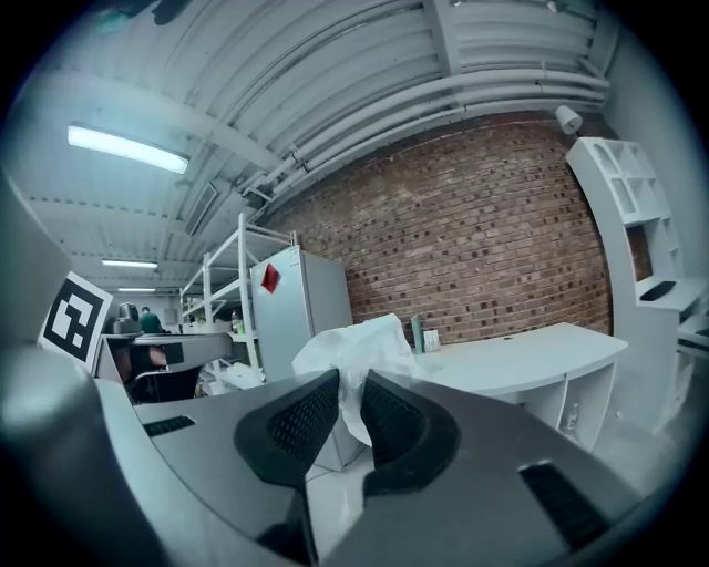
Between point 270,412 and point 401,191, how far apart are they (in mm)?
1459

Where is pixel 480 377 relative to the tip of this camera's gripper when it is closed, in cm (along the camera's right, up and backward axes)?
(53.2, -31.8, -43.6)

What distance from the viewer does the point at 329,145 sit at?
3.936 feet

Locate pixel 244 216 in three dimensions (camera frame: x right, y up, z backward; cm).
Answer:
(-84.4, 55.2, -110.8)

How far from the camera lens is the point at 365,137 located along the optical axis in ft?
3.622

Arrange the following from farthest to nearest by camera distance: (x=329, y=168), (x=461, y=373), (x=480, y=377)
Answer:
1. (x=329, y=168)
2. (x=461, y=373)
3. (x=480, y=377)

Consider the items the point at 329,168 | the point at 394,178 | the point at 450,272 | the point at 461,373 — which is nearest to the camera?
the point at 461,373

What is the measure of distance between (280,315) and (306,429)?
3.085 ft

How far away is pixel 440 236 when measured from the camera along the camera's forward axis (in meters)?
1.072

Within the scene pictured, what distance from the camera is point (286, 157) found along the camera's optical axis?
1463 mm

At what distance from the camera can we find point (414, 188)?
114.3 centimetres

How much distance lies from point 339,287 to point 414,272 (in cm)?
55.7

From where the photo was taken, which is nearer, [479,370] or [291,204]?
[479,370]

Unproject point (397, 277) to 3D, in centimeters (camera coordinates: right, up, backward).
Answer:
(32.8, 7.4, -121.3)

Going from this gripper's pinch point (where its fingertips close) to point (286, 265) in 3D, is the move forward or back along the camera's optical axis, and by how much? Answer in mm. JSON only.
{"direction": "forward", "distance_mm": 793}

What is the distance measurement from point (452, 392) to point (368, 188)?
5.071 ft

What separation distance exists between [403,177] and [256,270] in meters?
1.319

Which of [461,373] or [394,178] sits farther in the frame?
[394,178]

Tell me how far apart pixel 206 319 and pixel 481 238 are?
2579 millimetres

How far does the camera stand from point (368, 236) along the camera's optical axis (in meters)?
1.316

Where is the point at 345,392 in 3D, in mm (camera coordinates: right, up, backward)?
(-5, -72, -104)

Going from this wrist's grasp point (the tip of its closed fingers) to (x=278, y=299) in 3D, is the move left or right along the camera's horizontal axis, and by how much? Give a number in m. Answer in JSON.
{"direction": "left", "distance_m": 0.426}

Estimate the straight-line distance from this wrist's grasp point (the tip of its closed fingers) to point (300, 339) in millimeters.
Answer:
831

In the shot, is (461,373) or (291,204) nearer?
(461,373)

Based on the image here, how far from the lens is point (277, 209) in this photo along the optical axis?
6.066ft

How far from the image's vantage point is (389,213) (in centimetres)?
123.7

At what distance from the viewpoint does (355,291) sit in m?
1.369
